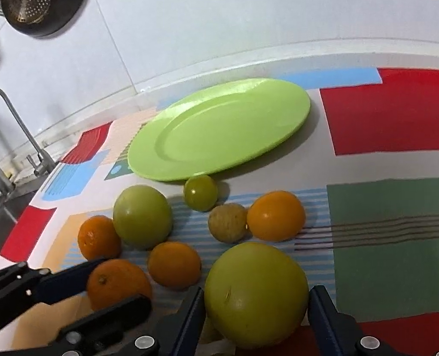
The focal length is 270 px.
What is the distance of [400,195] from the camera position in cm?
16.1

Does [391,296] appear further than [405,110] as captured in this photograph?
No

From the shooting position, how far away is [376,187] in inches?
6.87

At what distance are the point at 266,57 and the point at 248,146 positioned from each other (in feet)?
0.640

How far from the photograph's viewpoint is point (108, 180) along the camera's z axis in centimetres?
32.2

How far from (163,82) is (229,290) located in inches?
15.80

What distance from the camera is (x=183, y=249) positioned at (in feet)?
0.520

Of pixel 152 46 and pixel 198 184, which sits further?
pixel 152 46

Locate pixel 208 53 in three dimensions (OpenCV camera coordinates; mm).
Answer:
(-22, -195, 381)

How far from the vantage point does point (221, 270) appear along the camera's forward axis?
0.349ft

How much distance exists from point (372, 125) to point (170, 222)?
0.214 meters

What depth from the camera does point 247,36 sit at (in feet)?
1.156

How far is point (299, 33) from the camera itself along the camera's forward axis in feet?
1.085

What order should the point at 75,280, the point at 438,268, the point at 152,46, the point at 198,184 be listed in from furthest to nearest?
1. the point at 152,46
2. the point at 198,184
3. the point at 75,280
4. the point at 438,268

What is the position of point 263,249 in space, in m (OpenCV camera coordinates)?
(0.019, 0.031, 0.110)

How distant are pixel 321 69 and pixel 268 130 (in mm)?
171

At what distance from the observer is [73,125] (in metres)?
0.502
